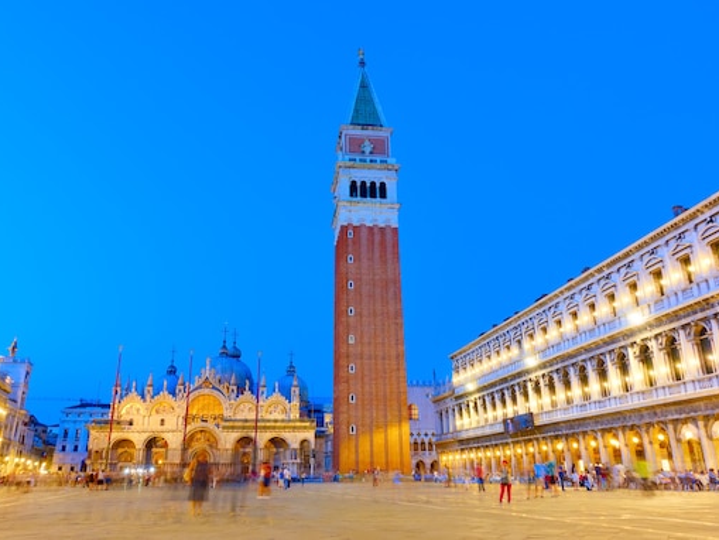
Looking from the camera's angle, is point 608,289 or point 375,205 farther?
point 375,205

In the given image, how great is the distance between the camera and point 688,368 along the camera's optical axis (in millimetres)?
31459

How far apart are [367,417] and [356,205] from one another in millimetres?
24195

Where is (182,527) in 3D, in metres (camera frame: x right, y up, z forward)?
(-3.58, -5.22, 12.08)

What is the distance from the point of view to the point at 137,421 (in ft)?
244

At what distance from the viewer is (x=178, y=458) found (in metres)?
74.7

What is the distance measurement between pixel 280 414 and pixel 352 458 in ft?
60.1

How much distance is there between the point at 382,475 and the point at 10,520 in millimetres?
49606

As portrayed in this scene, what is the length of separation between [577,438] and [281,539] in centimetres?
3683

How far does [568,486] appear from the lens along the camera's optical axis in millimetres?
39155

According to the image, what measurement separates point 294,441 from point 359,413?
14.2 metres

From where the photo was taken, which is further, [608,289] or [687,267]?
[608,289]

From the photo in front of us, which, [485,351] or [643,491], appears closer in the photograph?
[643,491]

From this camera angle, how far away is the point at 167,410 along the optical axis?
75.9 metres

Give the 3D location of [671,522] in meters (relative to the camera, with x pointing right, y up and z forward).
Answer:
(6.32, -5.11, 12.55)

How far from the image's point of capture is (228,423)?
2934 inches

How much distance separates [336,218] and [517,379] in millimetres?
31380

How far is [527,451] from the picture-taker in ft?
162

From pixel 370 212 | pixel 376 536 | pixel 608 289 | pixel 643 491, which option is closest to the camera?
pixel 376 536

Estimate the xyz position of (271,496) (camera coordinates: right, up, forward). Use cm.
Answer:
(-430, -1109, 2938)

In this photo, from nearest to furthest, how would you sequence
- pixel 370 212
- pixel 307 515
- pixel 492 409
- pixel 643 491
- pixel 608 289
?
pixel 307 515 → pixel 643 491 → pixel 608 289 → pixel 492 409 → pixel 370 212

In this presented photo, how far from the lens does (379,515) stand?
52.1 feet

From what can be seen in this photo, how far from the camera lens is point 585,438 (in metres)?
41.0
